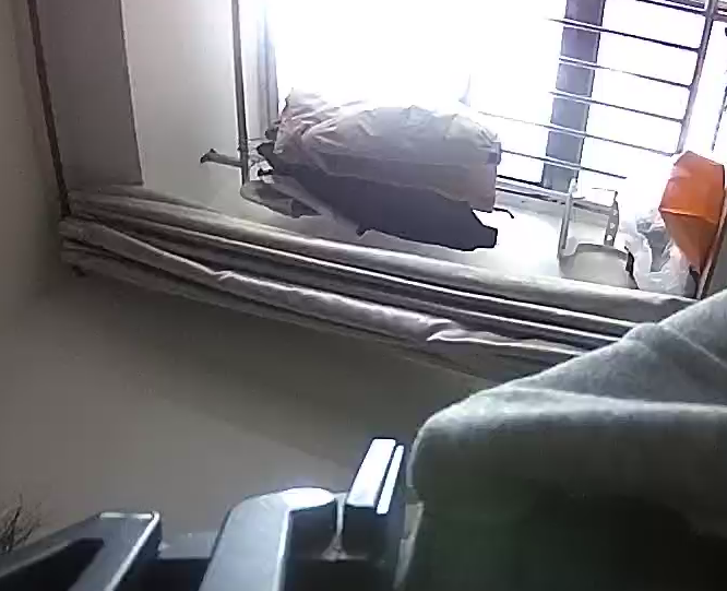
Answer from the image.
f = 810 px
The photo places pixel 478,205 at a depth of 2.60 m.
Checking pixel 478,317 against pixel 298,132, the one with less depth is pixel 478,317.
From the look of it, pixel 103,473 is 2.33 m from the camera.
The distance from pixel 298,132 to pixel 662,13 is 1.28 m.
